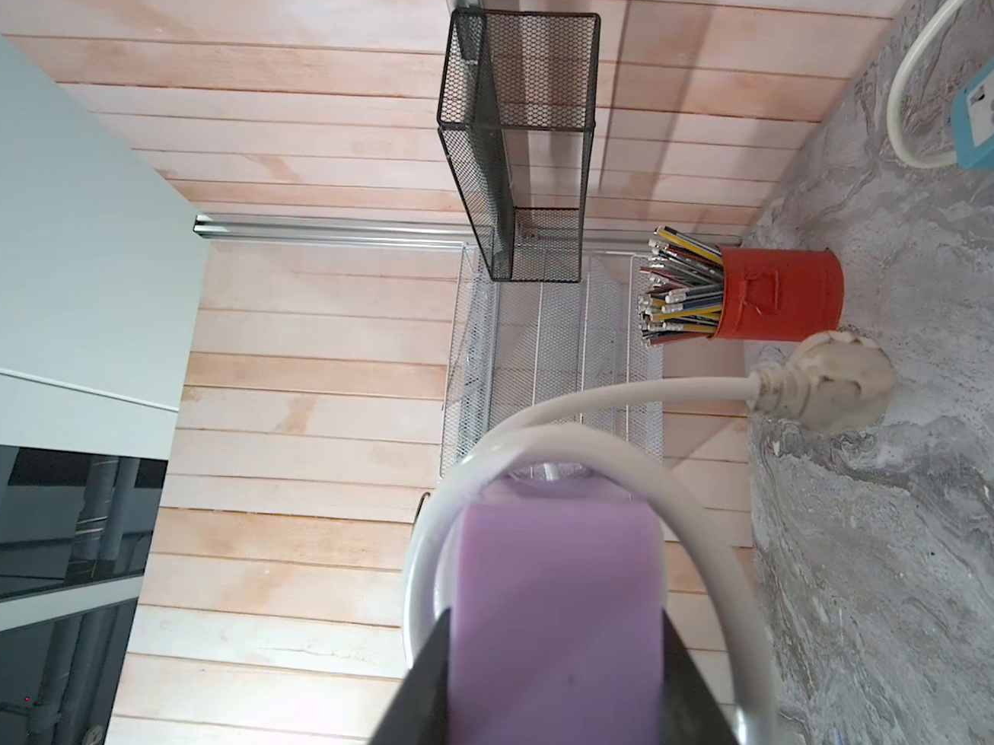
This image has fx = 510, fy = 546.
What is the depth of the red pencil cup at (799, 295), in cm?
49.3
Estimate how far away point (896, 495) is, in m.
0.41
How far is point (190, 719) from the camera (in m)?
0.75
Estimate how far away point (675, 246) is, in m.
0.52
